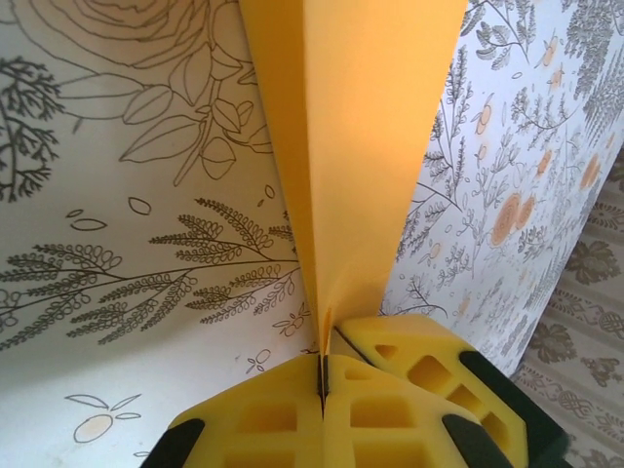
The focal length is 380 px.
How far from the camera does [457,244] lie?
215 millimetres

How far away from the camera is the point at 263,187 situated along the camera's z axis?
0.102 metres

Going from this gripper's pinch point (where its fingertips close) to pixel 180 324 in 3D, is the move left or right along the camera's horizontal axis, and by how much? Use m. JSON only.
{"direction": "left", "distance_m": 0.037}

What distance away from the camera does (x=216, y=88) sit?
8.2 centimetres

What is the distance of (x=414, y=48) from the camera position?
10.7 centimetres

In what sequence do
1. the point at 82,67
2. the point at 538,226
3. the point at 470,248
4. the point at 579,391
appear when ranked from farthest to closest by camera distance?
1. the point at 579,391
2. the point at 538,226
3. the point at 470,248
4. the point at 82,67

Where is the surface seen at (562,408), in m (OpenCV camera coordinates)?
(0.382, 0.269, 0.582)

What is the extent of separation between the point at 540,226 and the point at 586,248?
0.295 meters

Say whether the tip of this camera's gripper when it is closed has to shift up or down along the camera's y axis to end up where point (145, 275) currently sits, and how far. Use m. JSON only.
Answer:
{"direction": "up", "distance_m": 0.025}

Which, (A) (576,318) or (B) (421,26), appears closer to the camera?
(B) (421,26)

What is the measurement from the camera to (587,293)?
21.89 inches

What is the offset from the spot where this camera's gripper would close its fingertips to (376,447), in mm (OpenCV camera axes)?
(8, -2, -36)

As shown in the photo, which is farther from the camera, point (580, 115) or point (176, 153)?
point (580, 115)

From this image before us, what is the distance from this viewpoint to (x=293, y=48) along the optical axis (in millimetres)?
83

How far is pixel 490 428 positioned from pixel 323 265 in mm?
69

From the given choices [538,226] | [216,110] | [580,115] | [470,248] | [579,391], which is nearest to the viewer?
[216,110]

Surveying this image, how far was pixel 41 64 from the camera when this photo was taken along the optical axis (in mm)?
60

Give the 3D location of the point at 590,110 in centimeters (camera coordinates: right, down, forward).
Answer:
(22.6, -10.2, 30.9)

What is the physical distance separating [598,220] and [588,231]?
0.064 feet

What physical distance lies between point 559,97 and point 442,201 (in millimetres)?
135

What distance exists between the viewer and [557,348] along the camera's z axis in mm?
587

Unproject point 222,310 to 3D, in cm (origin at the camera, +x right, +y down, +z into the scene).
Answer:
(-2.6, 2.2, 10.8)

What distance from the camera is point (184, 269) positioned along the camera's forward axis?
0.308 feet

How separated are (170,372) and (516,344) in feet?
1.678

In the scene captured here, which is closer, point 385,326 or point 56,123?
point 56,123

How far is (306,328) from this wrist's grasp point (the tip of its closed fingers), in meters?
0.048

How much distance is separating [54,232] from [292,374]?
5.4 cm
